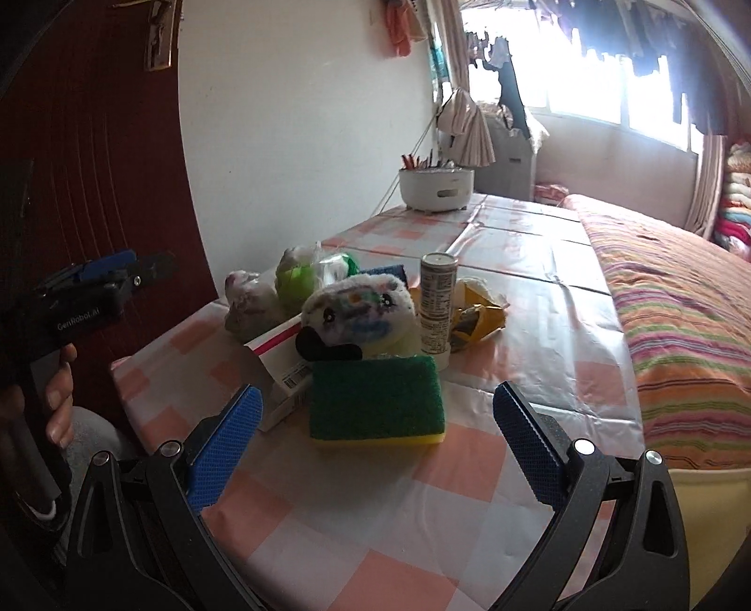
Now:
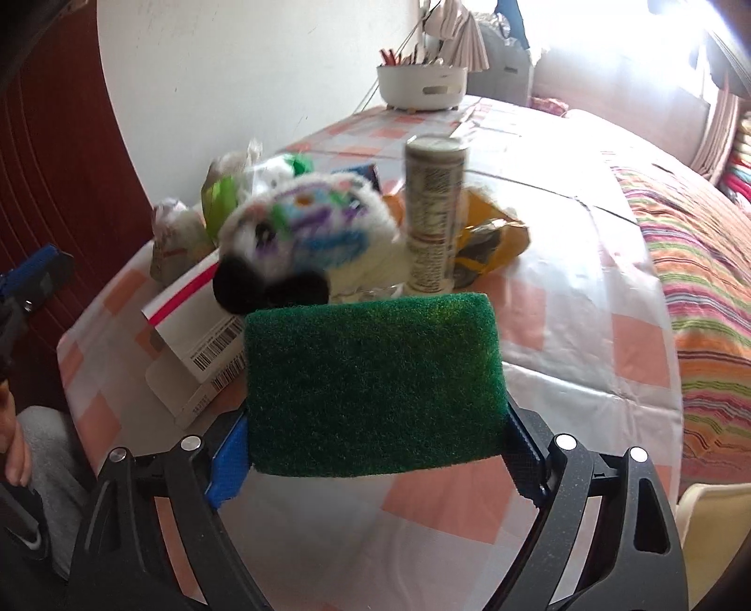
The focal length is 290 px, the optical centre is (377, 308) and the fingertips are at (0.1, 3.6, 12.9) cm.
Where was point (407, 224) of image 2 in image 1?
[422, 311]
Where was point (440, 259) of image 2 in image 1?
[446, 329]
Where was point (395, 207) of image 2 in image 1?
[415, 298]
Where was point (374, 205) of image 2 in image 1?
[400, 302]
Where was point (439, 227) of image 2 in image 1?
[445, 309]
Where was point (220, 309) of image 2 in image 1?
[299, 356]
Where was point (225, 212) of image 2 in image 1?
[303, 290]
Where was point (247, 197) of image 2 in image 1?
[319, 282]
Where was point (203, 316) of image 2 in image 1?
[290, 356]
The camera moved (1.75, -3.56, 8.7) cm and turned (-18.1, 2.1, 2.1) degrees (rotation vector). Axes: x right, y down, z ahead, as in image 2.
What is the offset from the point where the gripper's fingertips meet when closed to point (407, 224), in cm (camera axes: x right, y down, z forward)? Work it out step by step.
Same point in image 1: (422, 311)
Lens distortion: too large to triangulate
Depth ≈ 13.6 cm
Right of the camera ≈ 1.5 cm
Down from the camera ≈ -4.1 cm
From the fingertips = (right, down, depth) − fingertips = (1.5, -4.1, 13.6) − (0.1, 3.6, 12.9) = (1.4, -7.7, 0.7) cm
Between the fingers? no
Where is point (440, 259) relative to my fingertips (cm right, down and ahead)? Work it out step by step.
Same point in image 1: (446, 329)
Lens distortion: small
Without the rotation = (446, 329) rotated by (18.1, -2.1, -2.1) degrees = (436, 234)
Shift in y = 234 − 259 = -25 px
Pixels from centre = 234 − 308 = -74 px
Depth = (focal length × move down − pixels from centre × move ahead) ÷ shift = (290 × (-3.56) − (-74) × 8.7) ÷ (-25) = (-1032.4 − (-643.8)) ÷ (-25) = -388.6 ÷ (-25) = 15.5 cm
Right of the camera ≈ 3.5 cm
Down from the camera ≈ -2.7 cm
From the fingertips = (right, down, depth) − fingertips = (3.5, -2.7, 15.5) − (0.1, 3.6, 12.9) = (3.4, -6.3, 2.6) cm
Between the fingers? no
